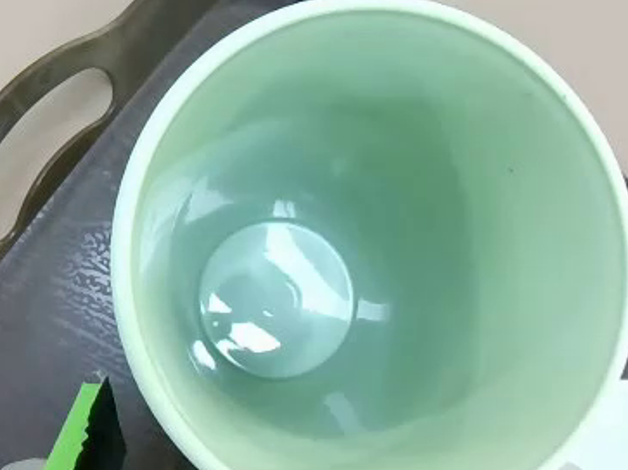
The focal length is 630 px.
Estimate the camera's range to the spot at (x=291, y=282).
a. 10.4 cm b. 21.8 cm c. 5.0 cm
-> b
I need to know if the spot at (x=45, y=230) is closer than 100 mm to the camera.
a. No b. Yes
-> a
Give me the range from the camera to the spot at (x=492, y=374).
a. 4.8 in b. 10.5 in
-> a
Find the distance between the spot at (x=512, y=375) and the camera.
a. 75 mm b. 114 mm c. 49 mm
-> b
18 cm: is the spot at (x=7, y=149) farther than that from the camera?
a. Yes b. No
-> a
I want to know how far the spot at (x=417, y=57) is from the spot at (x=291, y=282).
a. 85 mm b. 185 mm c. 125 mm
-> c
